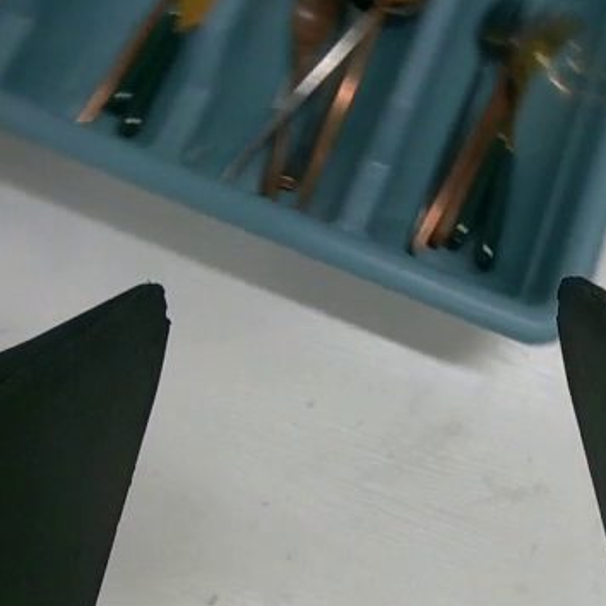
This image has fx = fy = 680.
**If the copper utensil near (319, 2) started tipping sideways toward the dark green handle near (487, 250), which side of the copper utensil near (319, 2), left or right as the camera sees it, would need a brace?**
Right

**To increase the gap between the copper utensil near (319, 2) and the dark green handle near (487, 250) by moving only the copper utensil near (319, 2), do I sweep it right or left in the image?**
Left

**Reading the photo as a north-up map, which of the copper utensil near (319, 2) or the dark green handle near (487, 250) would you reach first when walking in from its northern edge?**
The copper utensil

